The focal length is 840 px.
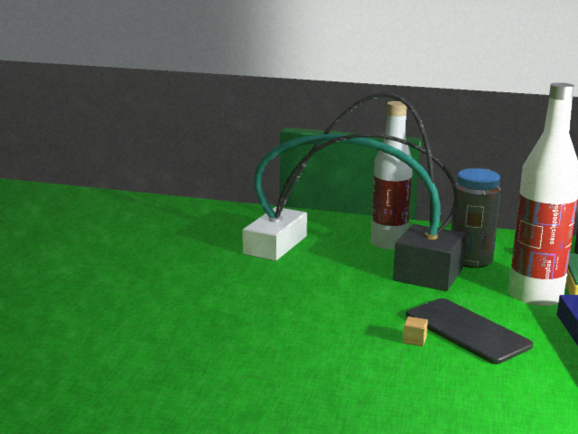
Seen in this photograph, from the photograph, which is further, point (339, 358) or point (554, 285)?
point (554, 285)

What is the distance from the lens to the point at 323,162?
3.22 meters

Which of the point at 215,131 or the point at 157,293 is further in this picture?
the point at 215,131

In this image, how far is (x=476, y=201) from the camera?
123.5 cm

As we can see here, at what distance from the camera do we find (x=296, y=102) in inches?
203.18

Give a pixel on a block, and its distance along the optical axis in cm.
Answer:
[414,331], 104.7 cm

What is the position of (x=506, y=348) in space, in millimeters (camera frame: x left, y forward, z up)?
(-268, 1033, -162)

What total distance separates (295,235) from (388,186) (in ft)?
0.55

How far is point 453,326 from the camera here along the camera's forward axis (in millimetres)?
1084

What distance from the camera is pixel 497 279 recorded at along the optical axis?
1240 millimetres

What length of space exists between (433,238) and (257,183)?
0.29 metres

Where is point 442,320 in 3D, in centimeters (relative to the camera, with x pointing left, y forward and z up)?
(-20.2, 110.0, -13.6)

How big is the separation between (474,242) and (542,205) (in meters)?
0.16

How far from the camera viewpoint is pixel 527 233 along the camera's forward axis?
3.737 feet

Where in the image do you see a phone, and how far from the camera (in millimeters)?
(471, 331), 1073 millimeters

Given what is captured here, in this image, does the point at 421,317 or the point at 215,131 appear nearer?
the point at 421,317

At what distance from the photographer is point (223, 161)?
399.1 centimetres

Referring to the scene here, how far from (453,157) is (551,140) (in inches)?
119.26

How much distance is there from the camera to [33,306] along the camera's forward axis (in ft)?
3.75
